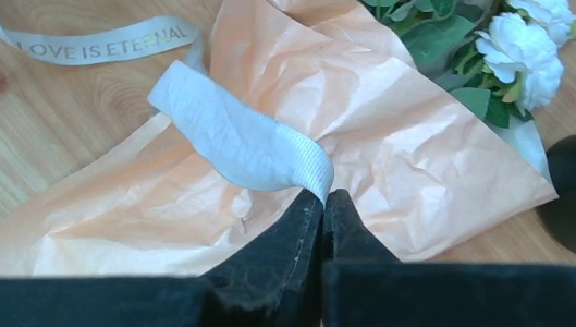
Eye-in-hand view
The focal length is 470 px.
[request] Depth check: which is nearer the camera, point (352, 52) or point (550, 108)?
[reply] Point (352, 52)
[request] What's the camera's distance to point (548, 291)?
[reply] Approx. 1.3 inches
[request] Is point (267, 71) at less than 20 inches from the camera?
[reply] Yes
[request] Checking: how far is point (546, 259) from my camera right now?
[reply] Approx. 13.7 inches
